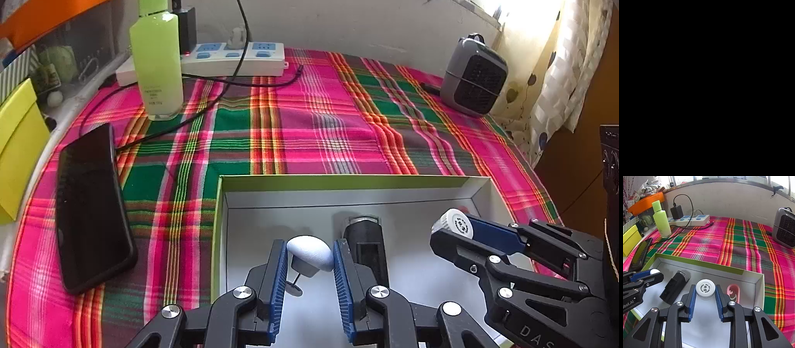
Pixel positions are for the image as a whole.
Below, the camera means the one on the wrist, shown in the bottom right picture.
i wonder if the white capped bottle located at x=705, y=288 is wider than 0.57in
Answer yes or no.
Yes.
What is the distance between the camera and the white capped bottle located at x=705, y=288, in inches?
4.4
